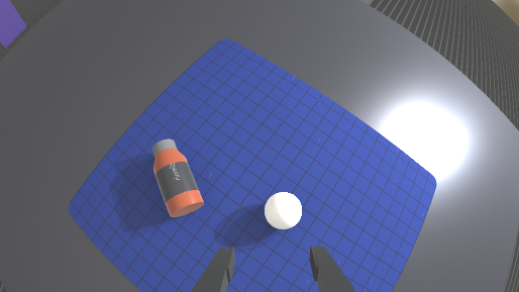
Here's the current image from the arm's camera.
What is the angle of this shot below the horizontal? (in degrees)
67
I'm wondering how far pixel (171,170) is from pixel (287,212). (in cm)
13.4
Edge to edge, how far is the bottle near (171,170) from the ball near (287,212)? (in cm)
6.9
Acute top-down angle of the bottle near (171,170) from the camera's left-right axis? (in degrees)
64
